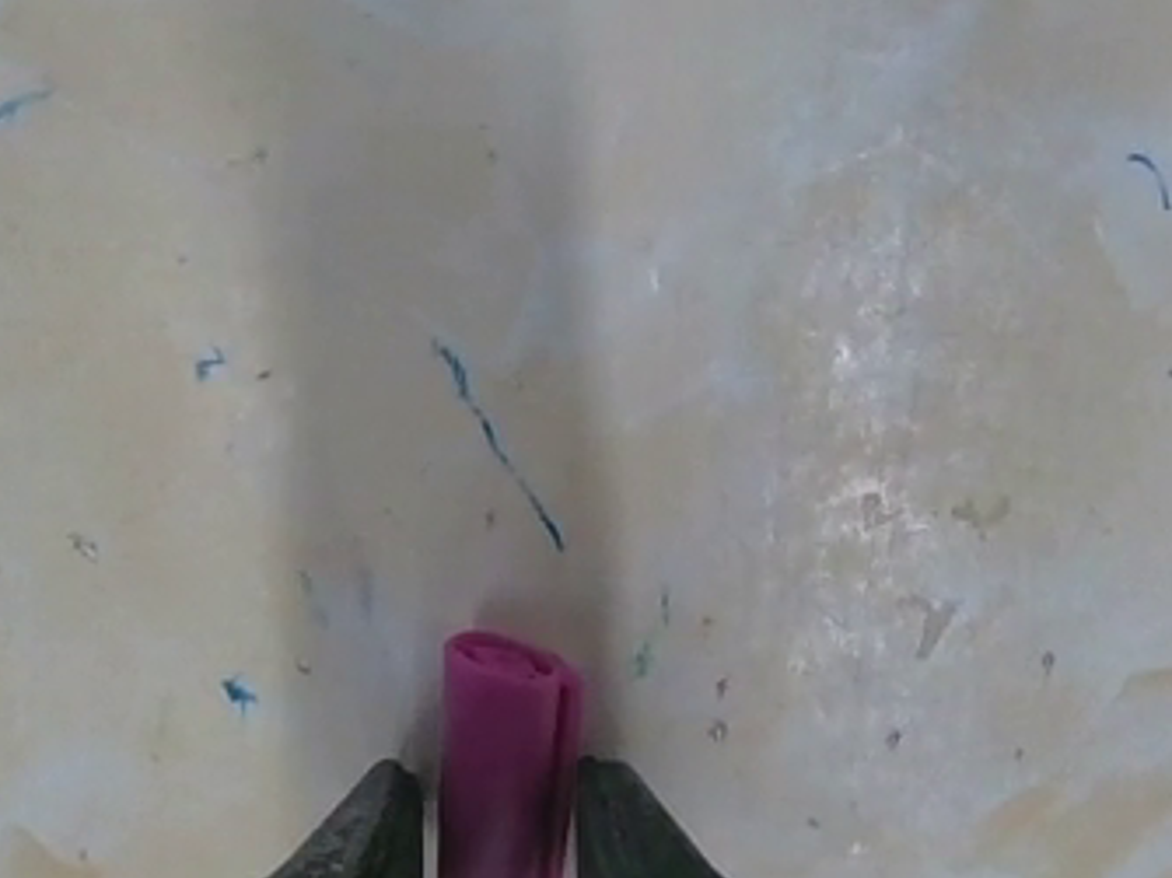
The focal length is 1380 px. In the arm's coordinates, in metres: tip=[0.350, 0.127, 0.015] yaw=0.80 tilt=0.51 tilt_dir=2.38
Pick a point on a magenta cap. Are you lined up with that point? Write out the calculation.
Magenta cap: pixel (509, 690)
Going straight down, the gripper lands at: (500, 774)
Offset right in the image ≈ 0.000 m
Offset up in the image ≈ 0.014 m
Image right, in the arm's axes = (cos(yaw), sin(yaw)) = (cos(0.80), sin(0.80)) = (0.697, 0.717)
Image up, in the arm's axes = (-sin(yaw), cos(yaw)) = (-0.717, 0.697)
Move = offset right · image right + offset up · image up = 0.000 · (0.697, 0.717) + 0.014 · (-0.717, 0.697) = (-0.010, 0.010) m
New position = tip + move = (0.350, 0.127) + (-0.010, 0.010) = (0.340, 0.137) m
Length of the move = √((-0.010)² + 0.010²) = 0.014 m
Lined up (within 0.02 m)? 0.014 < 0.02, so yes
